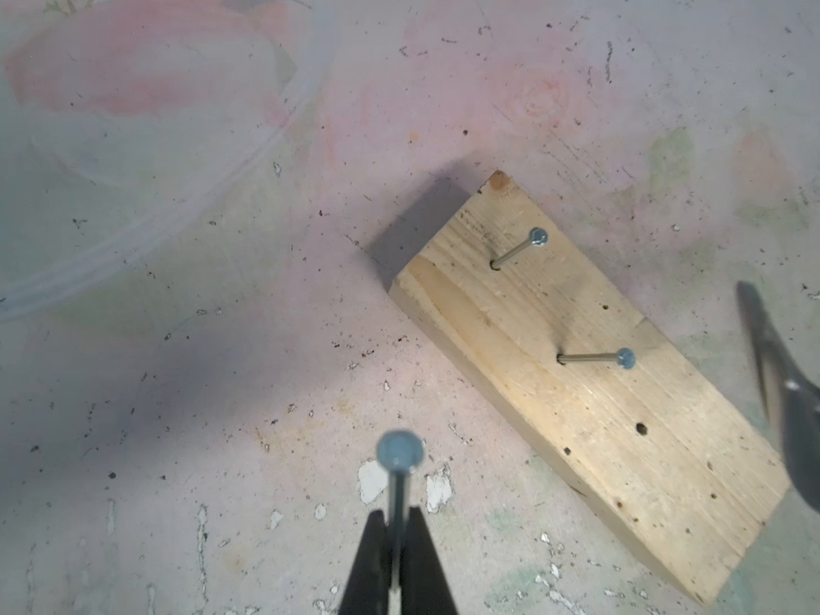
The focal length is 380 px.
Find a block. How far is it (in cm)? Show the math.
Location: (603, 406)
Endpoints: (440, 229), (748, 546)
Size in the image = √((748 − 440)² + (546 − 229)²) = 442 px
True size ≈ 20.0 cm
Depth = focal length × true size ÷ size in the image = 380 × 20.0 ÷ 442 = 17.2 cm
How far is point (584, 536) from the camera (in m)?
0.209
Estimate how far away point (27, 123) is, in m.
0.216
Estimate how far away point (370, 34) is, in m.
0.242
